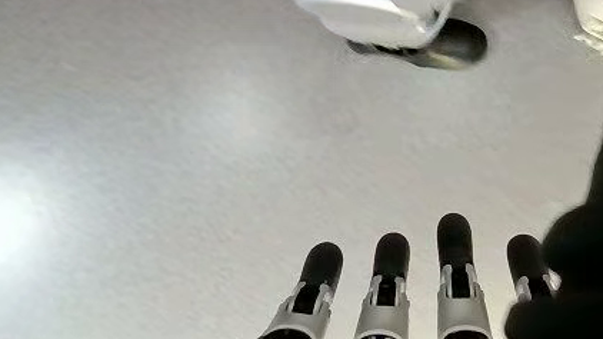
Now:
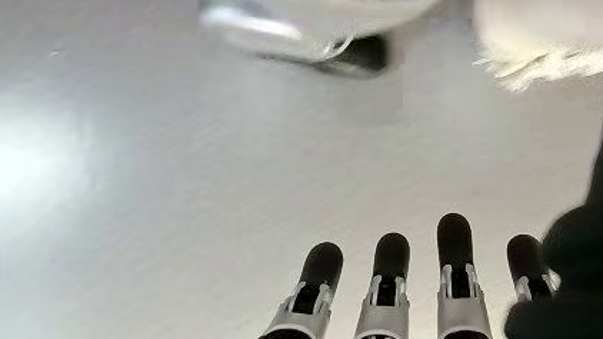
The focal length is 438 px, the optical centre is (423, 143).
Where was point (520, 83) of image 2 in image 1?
out of view
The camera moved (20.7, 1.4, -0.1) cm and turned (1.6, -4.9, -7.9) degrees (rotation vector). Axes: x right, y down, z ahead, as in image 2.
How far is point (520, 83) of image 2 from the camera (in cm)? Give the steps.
In image 1: out of view, so can't triangulate
Depth by eye: about 61.3 cm
